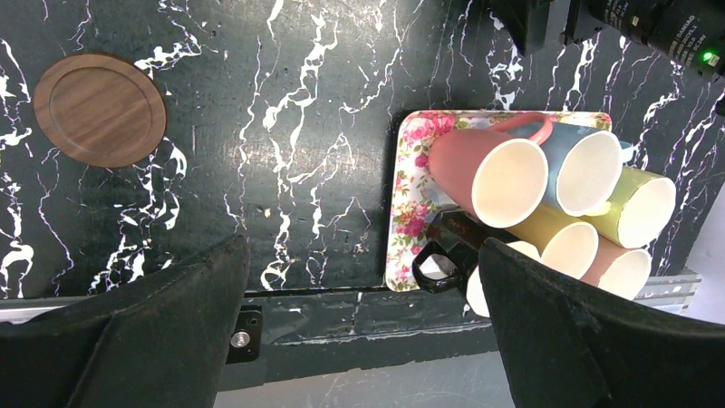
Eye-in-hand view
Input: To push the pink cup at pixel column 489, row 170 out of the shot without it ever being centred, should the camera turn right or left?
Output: left
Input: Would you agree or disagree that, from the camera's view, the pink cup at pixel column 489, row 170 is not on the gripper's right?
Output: disagree
